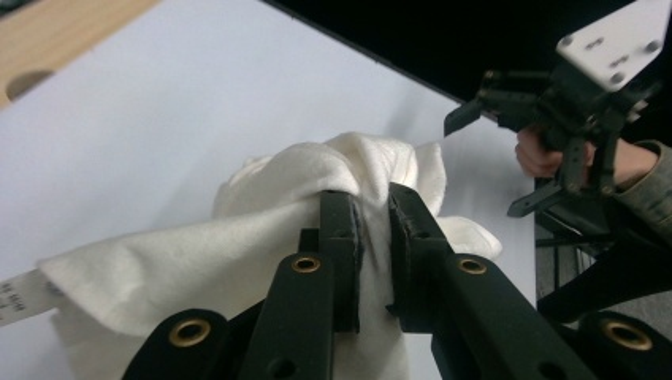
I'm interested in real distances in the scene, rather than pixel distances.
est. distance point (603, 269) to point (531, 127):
280 mm
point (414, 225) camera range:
84 mm
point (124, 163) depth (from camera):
287 mm
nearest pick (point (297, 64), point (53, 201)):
point (53, 201)
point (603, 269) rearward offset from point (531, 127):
137 mm
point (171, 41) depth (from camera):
370 mm
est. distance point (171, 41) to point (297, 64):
138 mm
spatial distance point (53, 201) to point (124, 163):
56 mm
